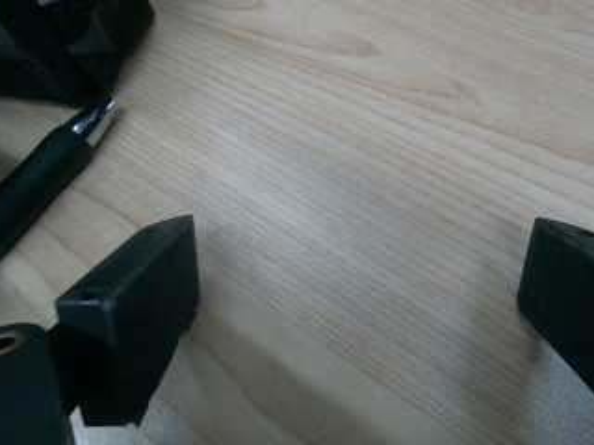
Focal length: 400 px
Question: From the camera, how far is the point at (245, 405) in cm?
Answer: 9.0 centimetres.

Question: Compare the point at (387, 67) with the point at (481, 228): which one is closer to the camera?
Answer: The point at (481, 228).

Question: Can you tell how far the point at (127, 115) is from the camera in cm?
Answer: 13.2 centimetres.

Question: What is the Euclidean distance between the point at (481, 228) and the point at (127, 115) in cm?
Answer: 11.3 centimetres.

